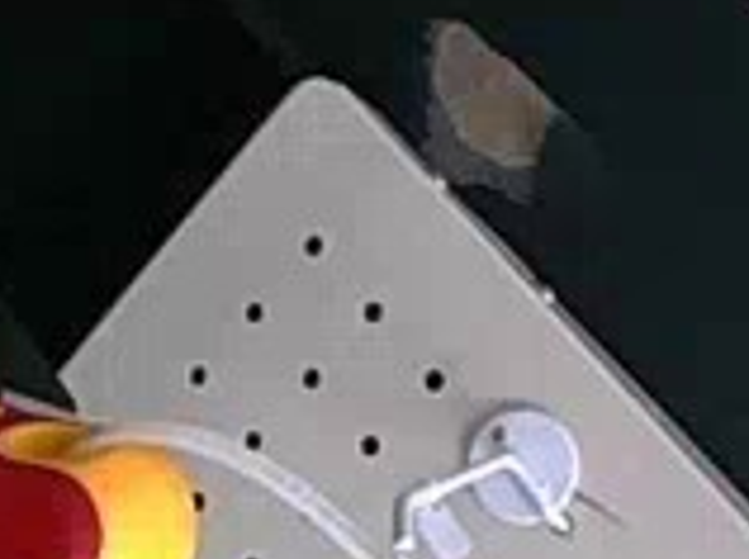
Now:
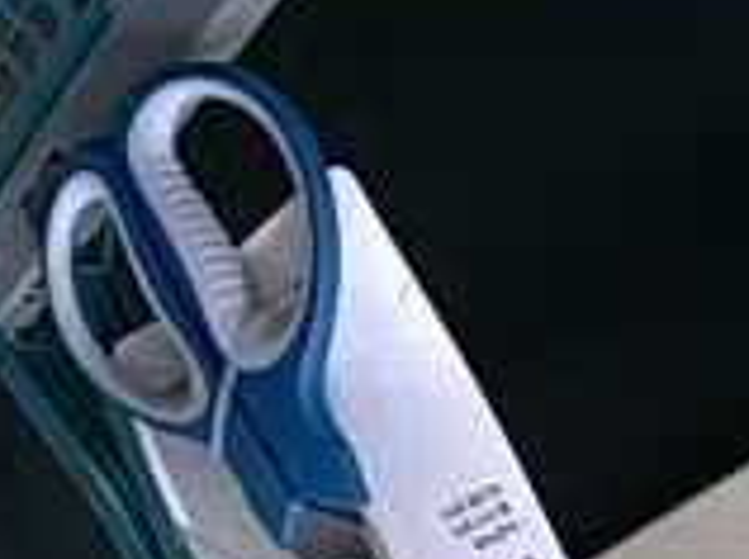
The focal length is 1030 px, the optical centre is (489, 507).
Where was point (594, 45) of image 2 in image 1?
out of view
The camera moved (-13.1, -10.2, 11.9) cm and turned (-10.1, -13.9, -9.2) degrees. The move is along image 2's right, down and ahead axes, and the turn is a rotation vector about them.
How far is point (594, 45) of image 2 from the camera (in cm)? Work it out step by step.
Same point in image 1: out of view, so can't triangulate
Estimated depth ≈ 28.5 cm
